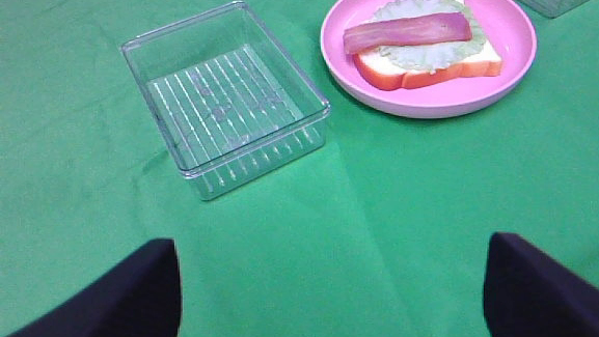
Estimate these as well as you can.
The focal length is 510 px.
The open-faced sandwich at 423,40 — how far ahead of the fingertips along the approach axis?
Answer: 404 millimeters
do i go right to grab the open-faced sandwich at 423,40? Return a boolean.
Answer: true
